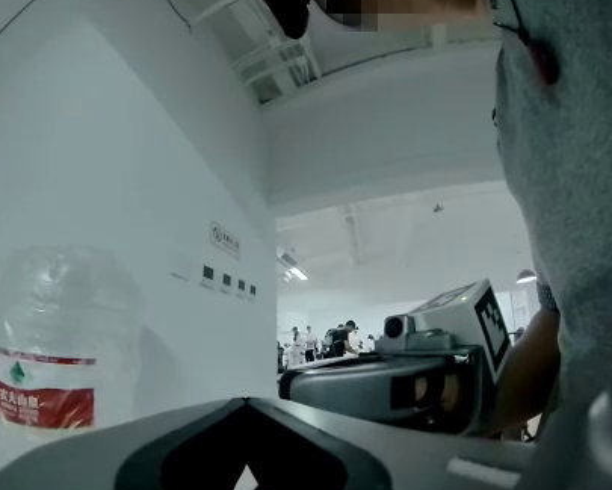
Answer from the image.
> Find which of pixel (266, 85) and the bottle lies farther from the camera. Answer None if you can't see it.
pixel (266, 85)
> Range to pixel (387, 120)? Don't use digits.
one hundred seventy-seven centimetres
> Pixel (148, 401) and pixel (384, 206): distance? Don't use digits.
three hundred eighty-one centimetres
